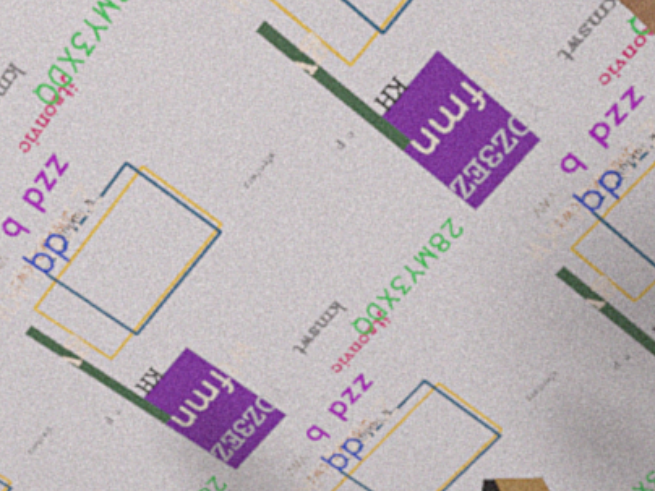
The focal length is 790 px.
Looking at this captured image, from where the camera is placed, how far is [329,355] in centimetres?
20.6

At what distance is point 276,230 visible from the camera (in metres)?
0.193

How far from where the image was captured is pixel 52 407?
205 mm

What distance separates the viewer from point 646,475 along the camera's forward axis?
228 mm

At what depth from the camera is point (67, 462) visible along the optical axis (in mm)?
211

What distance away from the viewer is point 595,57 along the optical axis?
185mm

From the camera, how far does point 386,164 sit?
0.189 metres

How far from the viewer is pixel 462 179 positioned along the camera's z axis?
192 millimetres

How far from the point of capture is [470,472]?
0.731 feet
